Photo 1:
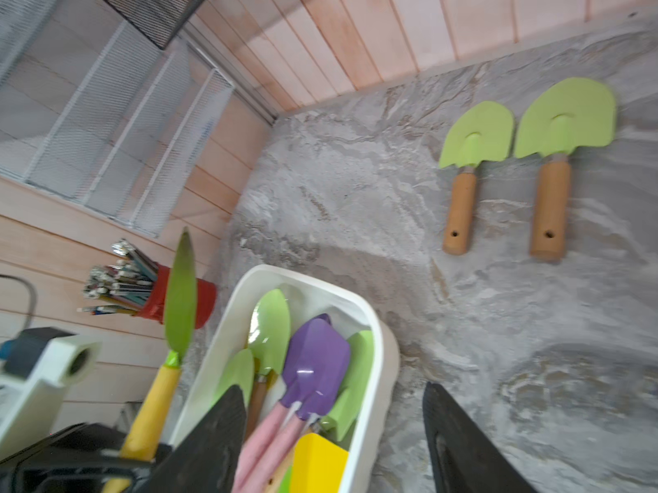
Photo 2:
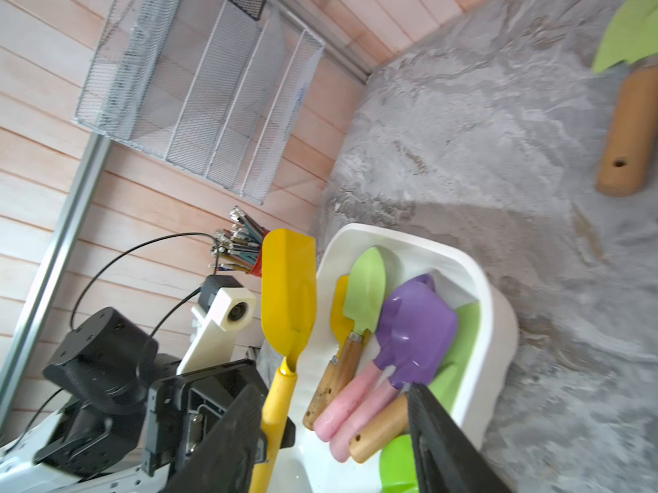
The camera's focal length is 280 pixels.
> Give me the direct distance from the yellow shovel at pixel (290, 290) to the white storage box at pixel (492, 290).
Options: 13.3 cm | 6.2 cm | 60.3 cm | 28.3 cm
13.3 cm
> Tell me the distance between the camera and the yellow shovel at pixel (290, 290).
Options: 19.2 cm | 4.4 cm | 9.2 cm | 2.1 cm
19.2 cm
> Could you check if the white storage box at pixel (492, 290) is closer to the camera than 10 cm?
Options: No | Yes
No
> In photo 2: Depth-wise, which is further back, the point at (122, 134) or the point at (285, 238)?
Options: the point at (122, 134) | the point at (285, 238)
the point at (122, 134)
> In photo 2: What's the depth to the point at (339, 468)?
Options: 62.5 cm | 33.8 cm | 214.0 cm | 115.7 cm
33.8 cm
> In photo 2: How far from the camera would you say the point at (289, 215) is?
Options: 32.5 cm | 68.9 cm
68.9 cm
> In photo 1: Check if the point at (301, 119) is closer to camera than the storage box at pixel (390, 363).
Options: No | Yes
No
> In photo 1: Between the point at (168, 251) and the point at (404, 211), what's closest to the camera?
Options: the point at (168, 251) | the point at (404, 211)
the point at (404, 211)
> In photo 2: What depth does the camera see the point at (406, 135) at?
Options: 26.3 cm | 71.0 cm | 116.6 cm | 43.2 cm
43.2 cm
